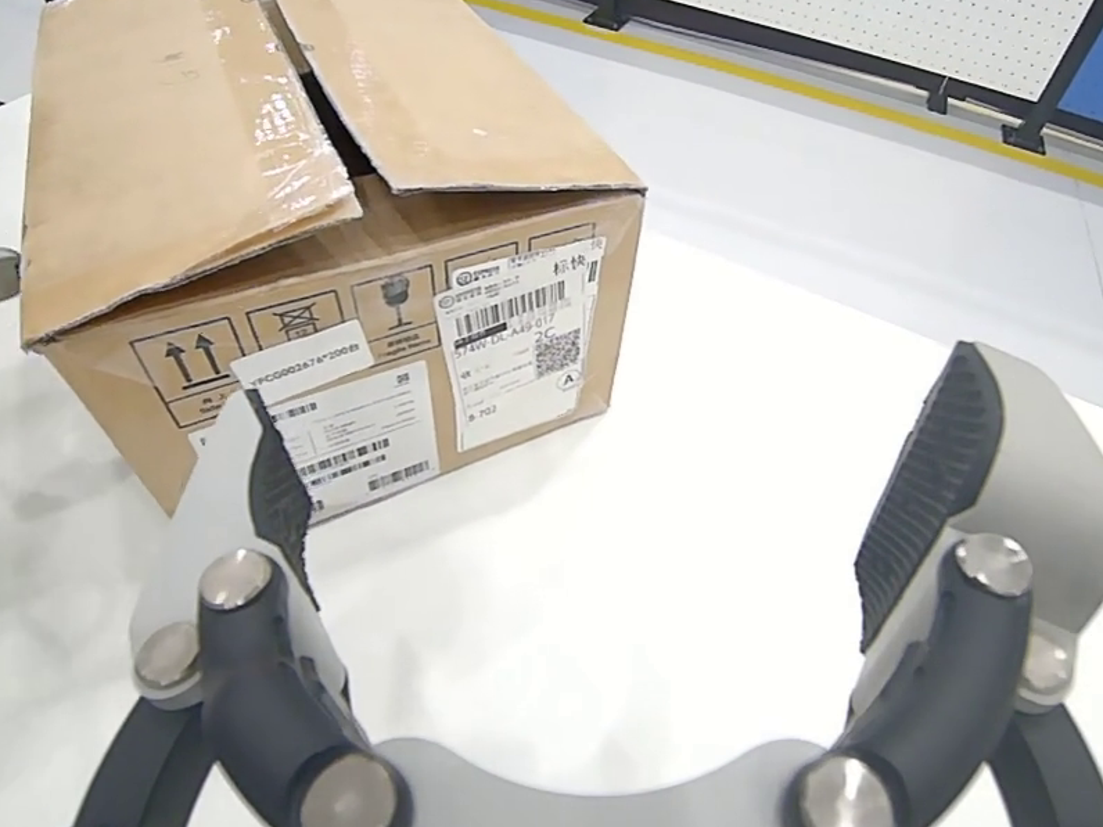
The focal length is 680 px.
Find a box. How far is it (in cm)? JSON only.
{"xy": [324, 198], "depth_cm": 24.8}
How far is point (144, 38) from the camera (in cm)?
33.6
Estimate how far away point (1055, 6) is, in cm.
192.2
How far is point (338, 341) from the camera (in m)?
0.277
